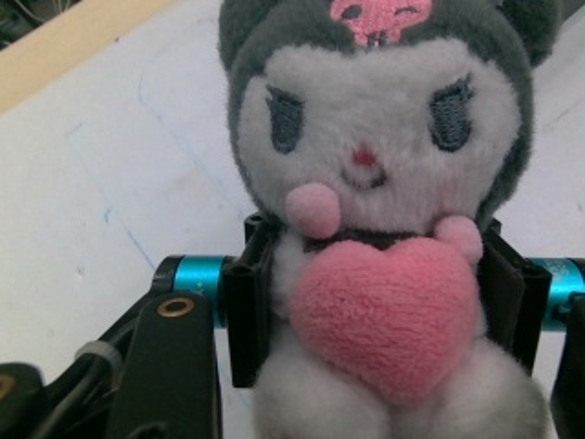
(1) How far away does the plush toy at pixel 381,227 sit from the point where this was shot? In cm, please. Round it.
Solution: It's about 6 cm away.
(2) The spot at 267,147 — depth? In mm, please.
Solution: I'd estimate 67 mm.
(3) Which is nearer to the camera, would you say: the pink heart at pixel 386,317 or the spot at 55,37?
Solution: The pink heart at pixel 386,317 is closer.
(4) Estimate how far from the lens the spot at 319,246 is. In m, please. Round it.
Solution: Maybe 0.07 m.
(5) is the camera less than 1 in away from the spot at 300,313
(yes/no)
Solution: No.
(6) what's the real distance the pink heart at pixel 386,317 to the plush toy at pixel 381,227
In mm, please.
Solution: The distance is about 17 mm.
